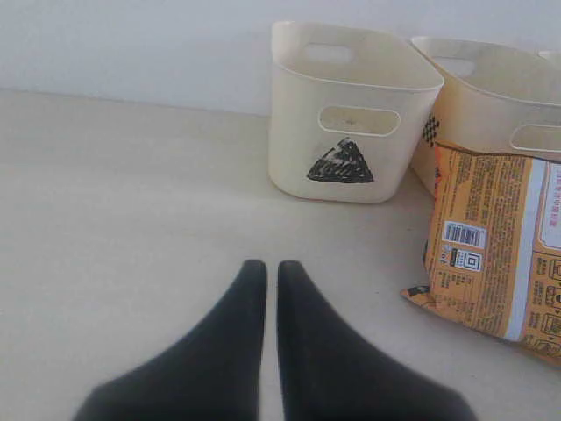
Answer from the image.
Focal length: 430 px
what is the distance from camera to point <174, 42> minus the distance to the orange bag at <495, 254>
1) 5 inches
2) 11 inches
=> 2
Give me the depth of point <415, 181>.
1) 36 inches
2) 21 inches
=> 2
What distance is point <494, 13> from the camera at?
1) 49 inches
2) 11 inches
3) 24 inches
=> 3
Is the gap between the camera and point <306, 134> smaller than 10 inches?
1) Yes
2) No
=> 2
